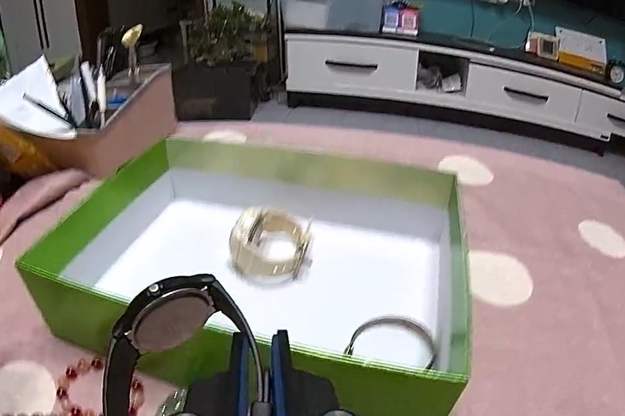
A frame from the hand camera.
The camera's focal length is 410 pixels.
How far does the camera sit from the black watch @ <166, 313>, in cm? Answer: ~12.5 centimetres
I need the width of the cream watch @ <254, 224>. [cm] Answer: ~6.4 centimetres
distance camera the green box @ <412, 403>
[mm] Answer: ~175 millimetres
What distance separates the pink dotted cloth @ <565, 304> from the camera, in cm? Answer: ~27.4 centimetres
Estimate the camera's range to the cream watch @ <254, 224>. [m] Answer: ~0.319 metres
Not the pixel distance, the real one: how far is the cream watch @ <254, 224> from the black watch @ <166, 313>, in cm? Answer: ~19.9 centimetres
